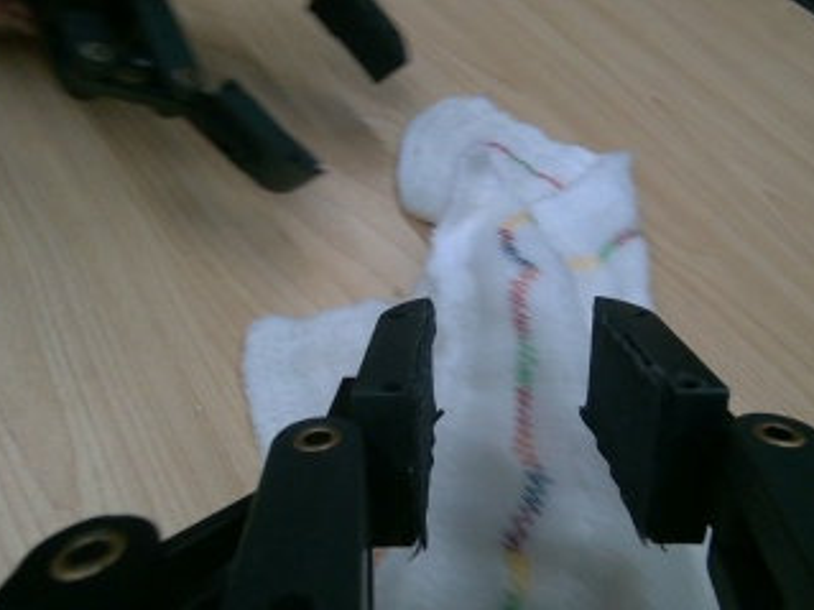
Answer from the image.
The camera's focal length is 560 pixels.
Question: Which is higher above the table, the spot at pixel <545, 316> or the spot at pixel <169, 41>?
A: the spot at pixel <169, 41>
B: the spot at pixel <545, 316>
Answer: A

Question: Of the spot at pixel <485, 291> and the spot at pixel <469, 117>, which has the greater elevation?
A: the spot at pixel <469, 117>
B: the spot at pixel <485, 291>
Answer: B

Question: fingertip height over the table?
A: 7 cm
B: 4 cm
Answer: A

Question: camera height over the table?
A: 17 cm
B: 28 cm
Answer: A

